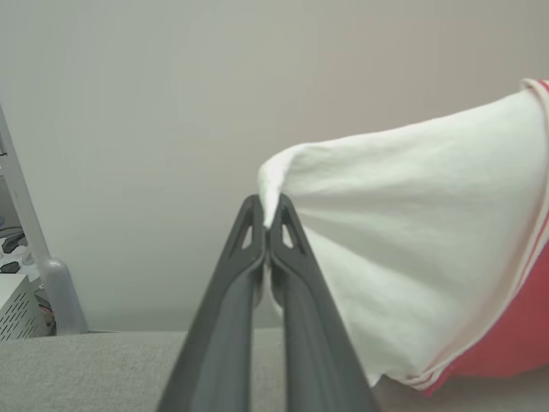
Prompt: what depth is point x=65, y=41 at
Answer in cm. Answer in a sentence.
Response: The camera sees point x=65, y=41 at a depth of 33.8 cm.

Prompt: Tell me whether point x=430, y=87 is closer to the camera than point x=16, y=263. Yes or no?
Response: Yes

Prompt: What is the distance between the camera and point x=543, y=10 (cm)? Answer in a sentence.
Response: Point x=543, y=10 sits 34.0 cm from the camera.

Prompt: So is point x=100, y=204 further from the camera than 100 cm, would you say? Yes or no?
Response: No

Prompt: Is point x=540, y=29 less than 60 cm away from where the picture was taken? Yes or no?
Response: Yes

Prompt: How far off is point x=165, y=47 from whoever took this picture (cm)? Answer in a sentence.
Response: As far as I can tell, point x=165, y=47 is 34.5 cm from the camera.

